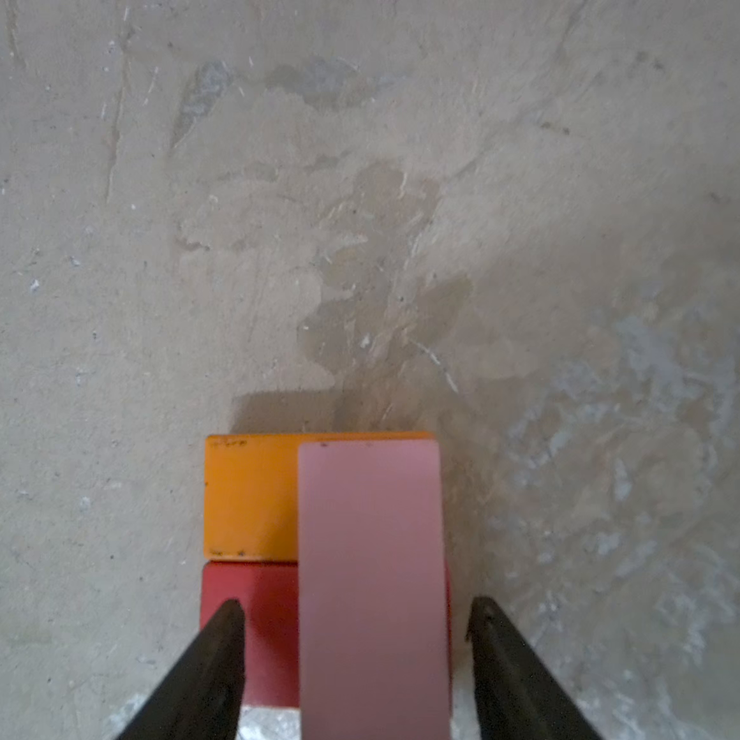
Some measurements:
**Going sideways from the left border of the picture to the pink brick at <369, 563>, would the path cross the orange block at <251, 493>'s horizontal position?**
yes

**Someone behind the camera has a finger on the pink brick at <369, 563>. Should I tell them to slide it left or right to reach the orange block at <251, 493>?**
left

